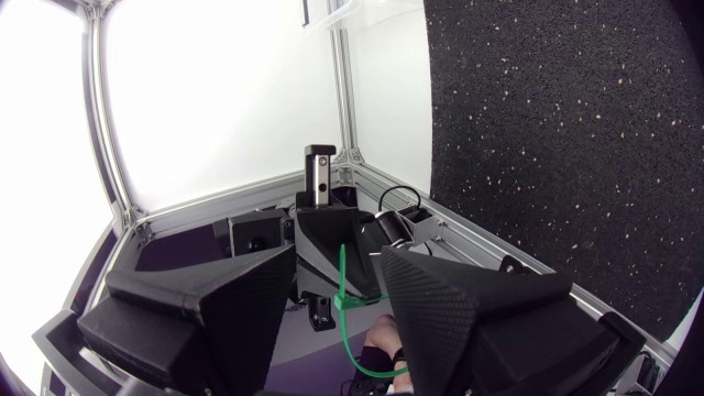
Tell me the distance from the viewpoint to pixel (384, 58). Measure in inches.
21.6 in

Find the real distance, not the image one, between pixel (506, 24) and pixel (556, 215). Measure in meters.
0.281 m

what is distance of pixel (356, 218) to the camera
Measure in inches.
7.3 in

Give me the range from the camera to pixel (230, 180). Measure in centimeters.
70.2 cm

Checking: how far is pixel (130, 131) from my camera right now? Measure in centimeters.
51.4 cm

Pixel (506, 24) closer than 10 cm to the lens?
nope

